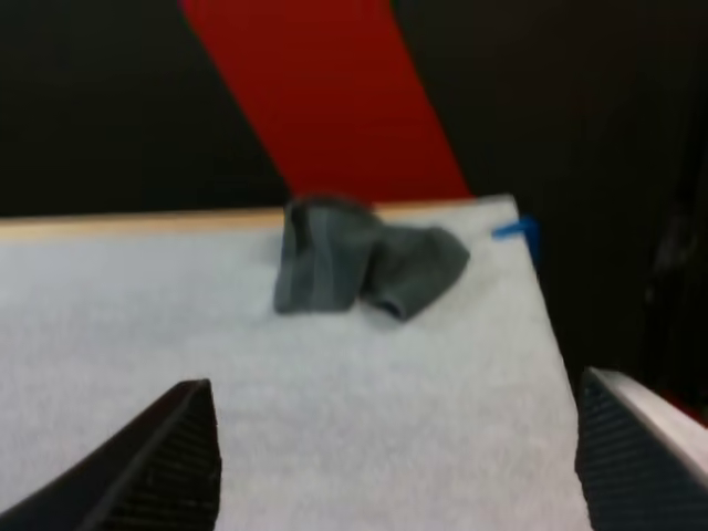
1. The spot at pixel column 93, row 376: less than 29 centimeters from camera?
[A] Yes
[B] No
[B] No
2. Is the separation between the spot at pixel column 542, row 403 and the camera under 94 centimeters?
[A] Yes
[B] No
[A] Yes
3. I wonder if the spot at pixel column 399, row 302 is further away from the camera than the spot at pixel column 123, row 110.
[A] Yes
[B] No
[B] No
